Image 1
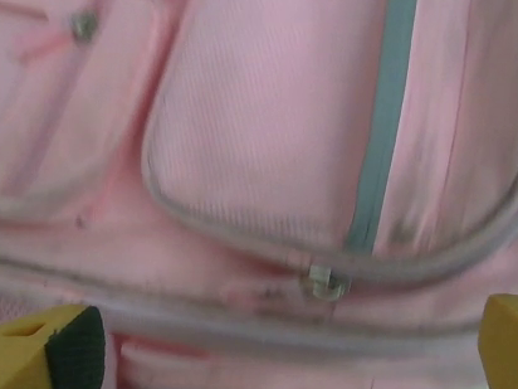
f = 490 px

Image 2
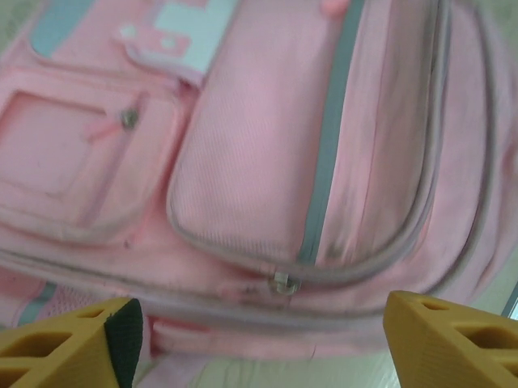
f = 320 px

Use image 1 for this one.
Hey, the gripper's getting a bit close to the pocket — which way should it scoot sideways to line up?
left
